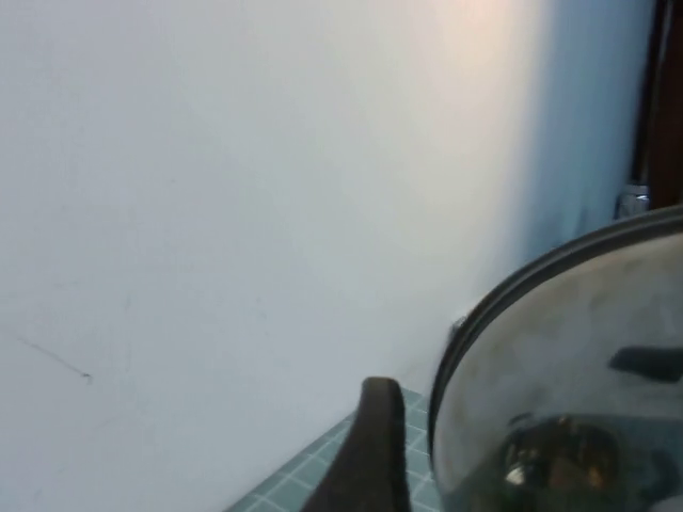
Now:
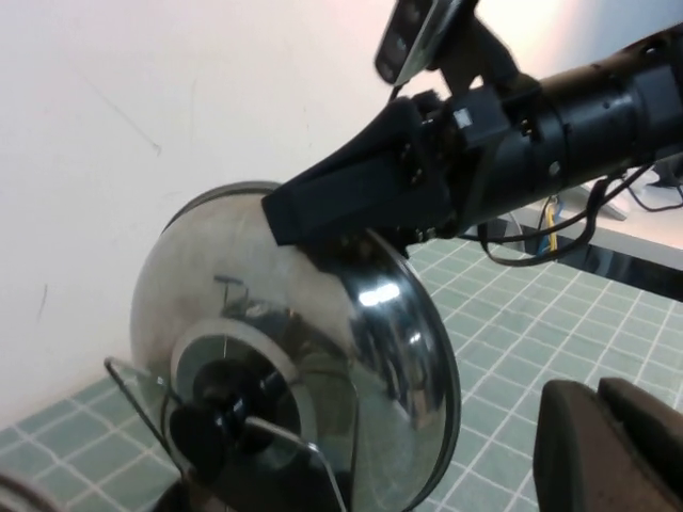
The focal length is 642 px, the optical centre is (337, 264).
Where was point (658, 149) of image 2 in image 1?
moved
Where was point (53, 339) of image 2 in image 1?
out of view
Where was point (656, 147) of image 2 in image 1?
moved
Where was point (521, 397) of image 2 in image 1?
out of view
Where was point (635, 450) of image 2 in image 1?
on the gripper
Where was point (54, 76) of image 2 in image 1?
out of view
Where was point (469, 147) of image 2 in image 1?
moved
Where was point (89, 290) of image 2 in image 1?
out of view
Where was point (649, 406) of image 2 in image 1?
on the gripper
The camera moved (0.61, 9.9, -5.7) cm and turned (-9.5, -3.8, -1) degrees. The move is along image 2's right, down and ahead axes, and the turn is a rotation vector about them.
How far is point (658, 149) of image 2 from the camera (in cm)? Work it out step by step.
Same point in image 1: it moved, so can't triangulate
Depth ≈ 29.2 cm
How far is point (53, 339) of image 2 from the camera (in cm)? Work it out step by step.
Same point in image 1: out of view, so can't triangulate
Depth ≈ 52.8 cm
